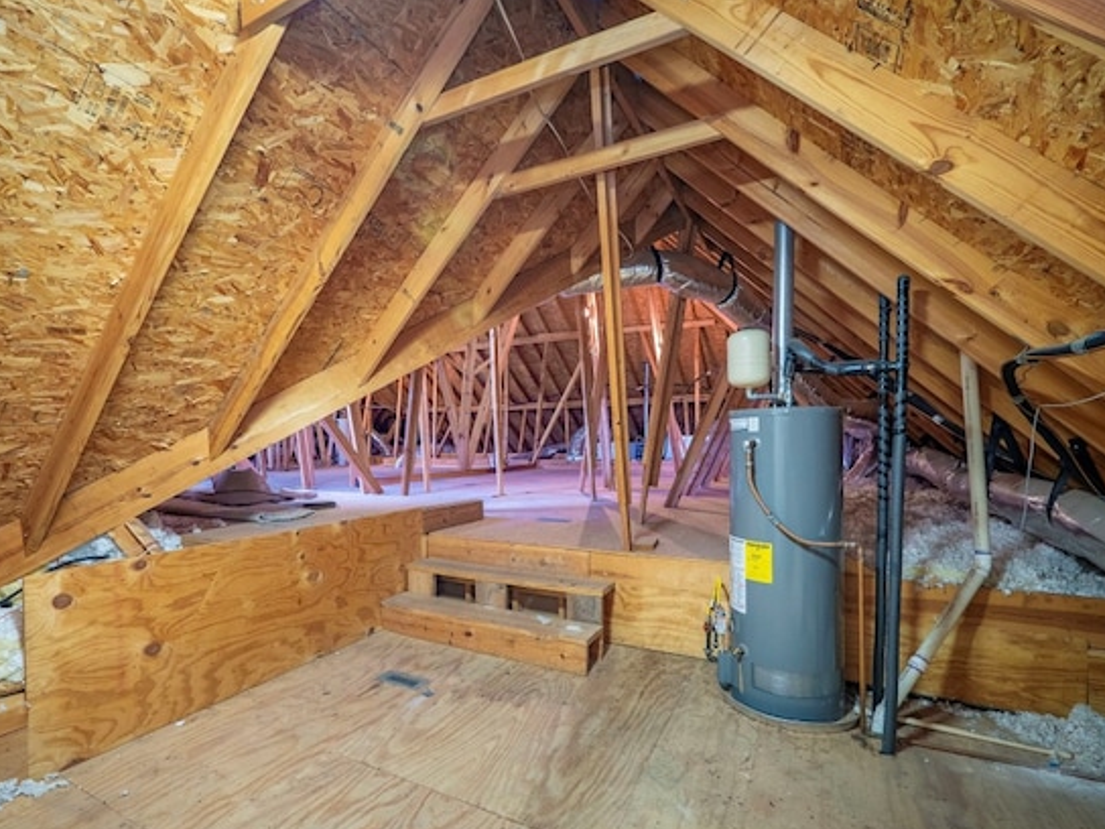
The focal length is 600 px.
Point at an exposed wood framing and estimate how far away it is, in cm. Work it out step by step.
Location: (149, 277)
Opposite edges: (27, 545), (275, 25)
Size in pixels = √((275 - 27)² + (545 - 25)²) = 576 px
Actual size ≈ 217.7 cm
Depth = focal length × actual size / size in pixels = 600 × 217.7 / 576 = 226.8 cm
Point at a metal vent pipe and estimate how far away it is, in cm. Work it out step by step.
Location: (783, 311)
Opposite edges: (783, 222), (783, 405)
Size in pixels = 405 - 222 = 183 px
Actual size ≈ 89.3 cm
Depth = focal length × actual size / size in pixels = 600 × 89.3 / 183 = 292.8 cm
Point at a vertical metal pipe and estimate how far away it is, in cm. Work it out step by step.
Location: (896, 531)
Opposite edges: (888, 750), (904, 275)
Size in pixels = √((904 - 888)² + (750 - 275)²) = 475 px
Actual size ≈ 193.6 cm
Depth = focal length × actual size / size in pixels = 600 × 193.6 / 475 = 244.5 cm
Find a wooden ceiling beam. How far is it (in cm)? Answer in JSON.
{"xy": [258, 427], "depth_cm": 318.7}
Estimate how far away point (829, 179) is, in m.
2.394
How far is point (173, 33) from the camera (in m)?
2.026
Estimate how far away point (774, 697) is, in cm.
267.0
